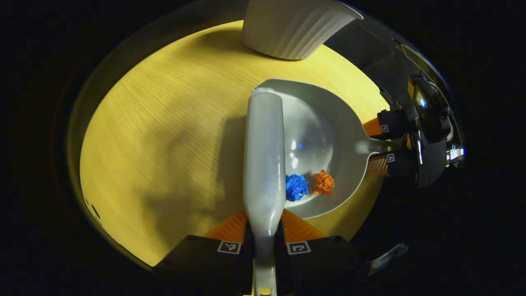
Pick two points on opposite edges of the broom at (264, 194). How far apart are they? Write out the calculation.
Physical size: about 3.6 cm
Endpoints: (243, 194), (285, 194)
Size in pixels = 285 - 243 = 42 px
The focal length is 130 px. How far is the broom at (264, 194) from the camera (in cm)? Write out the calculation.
Depth = focal length * physical size / size in pixels = 130 * 3.6 / 42 = 11.1 cm
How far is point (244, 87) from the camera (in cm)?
19.6
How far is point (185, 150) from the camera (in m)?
0.162
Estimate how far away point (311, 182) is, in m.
0.177
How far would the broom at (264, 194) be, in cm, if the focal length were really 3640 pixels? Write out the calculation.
Depth = focal length * physical size / size in pixels = 3640 * 3.6 / 42 = 312.0 cm
